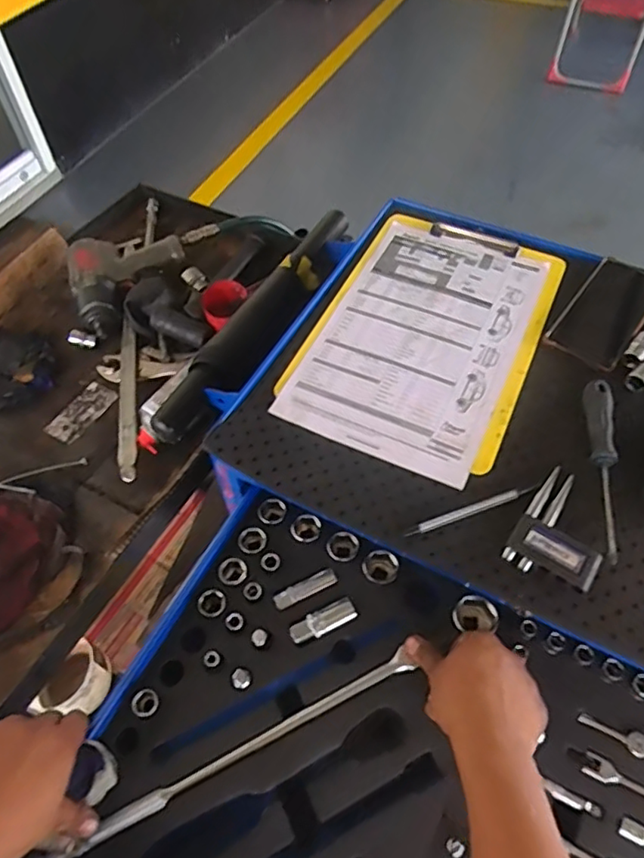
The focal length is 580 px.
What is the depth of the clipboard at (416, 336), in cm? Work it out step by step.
Edges: (458, 227), (373, 457)
Actual span parallel to the image plane ≈ 28.2 cm
Apparent span = √((458 − 373)² + (457 − 227)²) = 245 px
Depth = focal length × actual span / apparent span = 580 × 28.2 / 245 = 66.8 cm
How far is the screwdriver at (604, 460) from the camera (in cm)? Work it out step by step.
Edges: (596, 380), (610, 565)
Actual span parallel to the image plane ≈ 17.6 cm
Apparent span = √((610 − 596)² + (565 − 380)²) = 186 px
Depth = focal length × actual span / apparent span = 580 × 17.6 / 186 = 54.9 cm
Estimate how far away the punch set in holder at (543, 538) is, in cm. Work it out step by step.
Edges: (573, 475), (516, 568)
Actual span parallel to the image plane ≈ 9.7 cm
Apparent span = √((573 − 516)² + (568 − 475)²) = 109 px
Depth = focal length × actual span / apparent span = 580 × 9.7 / 109 = 51.6 cm
